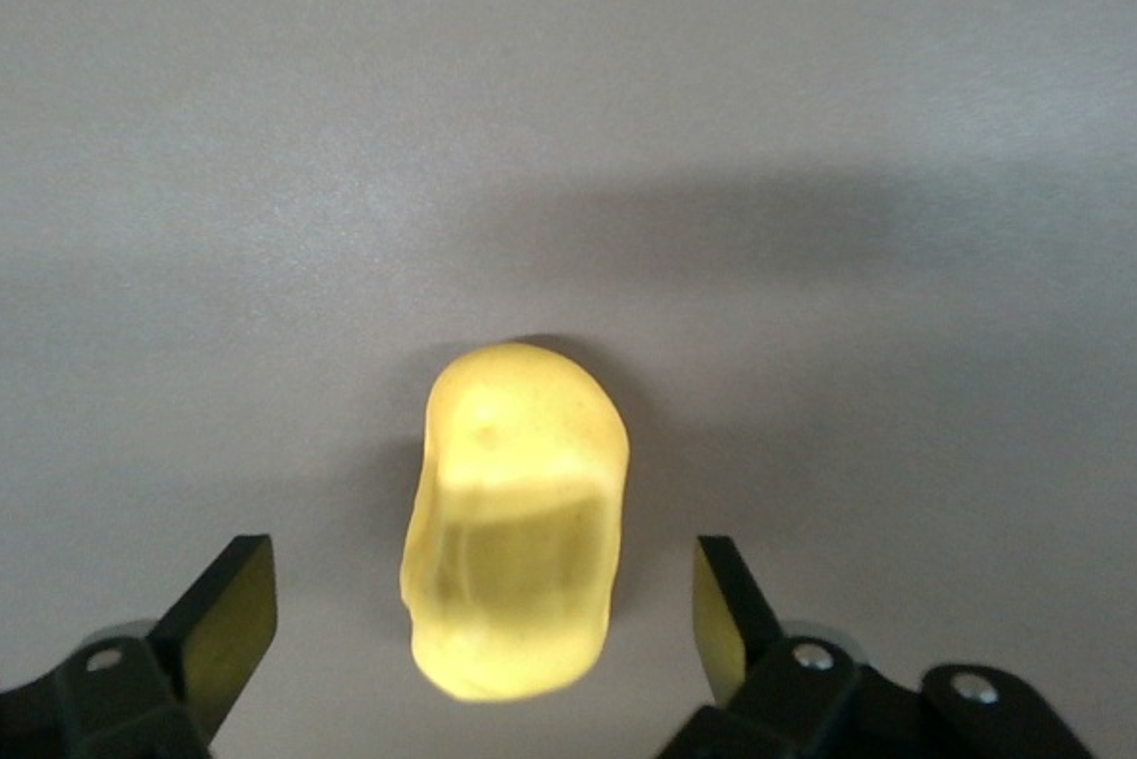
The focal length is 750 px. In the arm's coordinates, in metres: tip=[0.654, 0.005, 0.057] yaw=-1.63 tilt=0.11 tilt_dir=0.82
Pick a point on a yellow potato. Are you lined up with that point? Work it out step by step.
Yellow potato: at (511, 556)
Where the gripper would land: (488, 580)
Error right in the picture ≈ 0.006 m
Error up in the picture ≈ 0.005 m
Picture right, in the arm's axes = (cos(yaw), sin(yaw)) = (cos(-1.63), sin(-1.63)) = (-0.059, -0.998)
Picture up, in the arm's axes = (-sin(yaw), cos(yaw)) = (0.998, -0.059)
Move = error right * picture right + error up * picture up = 0.006 * (-0.059, -0.998) + 0.005 * (0.998, -0.059) = (0.005, -0.006) m
Goal = tip + move = (0.654, 0.005) + (0.005, -0.006) = (0.659, -0.001) m
Length of the move = sqrt(0.005^2 + (-0.006)^2) = 0.008 m
Lined up (within 0.02 m)? 0.008 < 0.02, so yes
